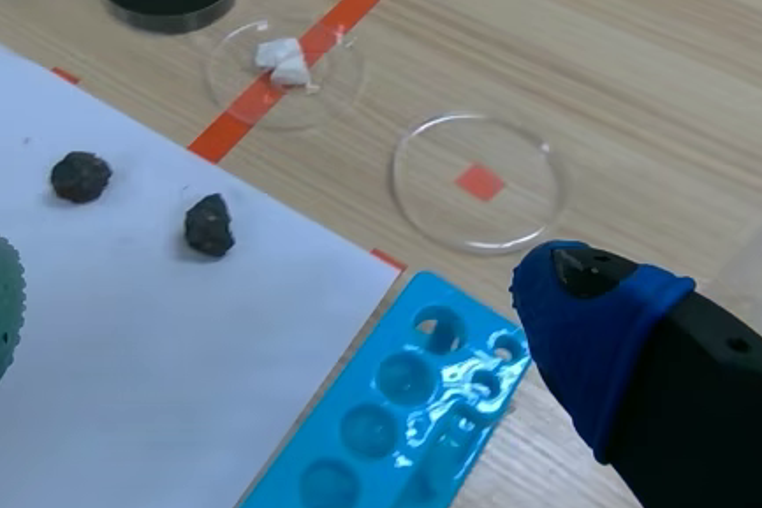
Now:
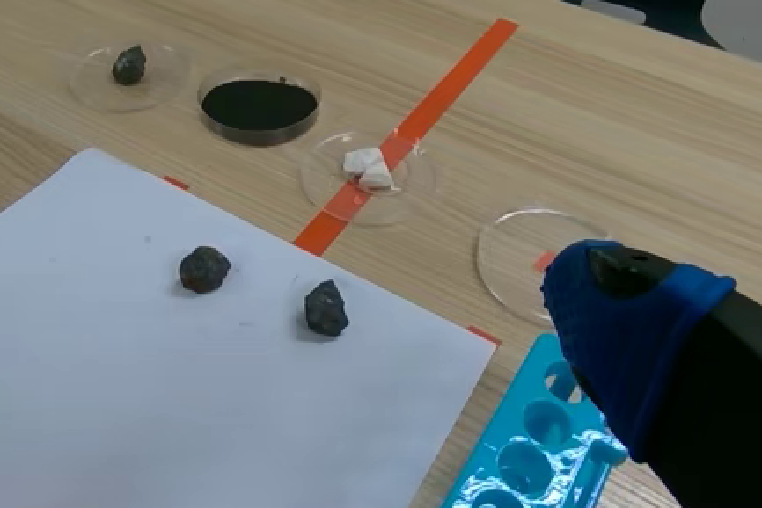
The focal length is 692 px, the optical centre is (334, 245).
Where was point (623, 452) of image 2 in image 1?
[487, 415]
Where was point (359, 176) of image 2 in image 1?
[271, 72]
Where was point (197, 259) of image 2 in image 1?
[70, 166]
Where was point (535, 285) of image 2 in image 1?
[454, 203]
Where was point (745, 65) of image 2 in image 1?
out of view
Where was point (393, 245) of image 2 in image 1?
[300, 152]
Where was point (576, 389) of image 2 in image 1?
[451, 336]
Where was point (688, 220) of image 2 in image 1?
[642, 132]
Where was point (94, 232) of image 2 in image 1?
out of view
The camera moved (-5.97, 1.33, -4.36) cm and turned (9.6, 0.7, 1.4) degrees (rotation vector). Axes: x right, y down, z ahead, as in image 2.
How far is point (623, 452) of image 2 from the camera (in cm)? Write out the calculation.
Same point in image 1: (487, 415)
Lens distortion: small
With the camera's turn undone = (487, 415) rotated by (-9.6, -0.7, -1.4) degrees = (492, 540)
Parallax in x = 492 − 623 = -131 px
Pixels from centre = 492 − 334 = 158 px
Depth = (focal length × move right − pixels from centre × move ahead) / parallax = (692 × (-5.97) − 158 × (-4.36)) / (-131) = (-4131.24 − (-688.88)) / (-131) = -3442.36 / (-131) = 26.3 cm
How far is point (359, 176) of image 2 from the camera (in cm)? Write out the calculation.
Same point in image 1: (271, 72)
Lens distortion: small
With the camera's turn undone = (271, 72) rotated by (-9.6, -0.7, -1.4) degrees = (262, 193)
Parallax in x = 262 − 359 = -97 px
Pixels from centre = 262 − 334 = -72 px
Depth = (focal length × move right − pixels from centre × move ahead) / parallax = (692 × (-5.97) − (-72) × (-4.36)) / (-97) = (-4131.24 − 313.92) / (-97) = -4445.16 / (-97) = 45.8 cm
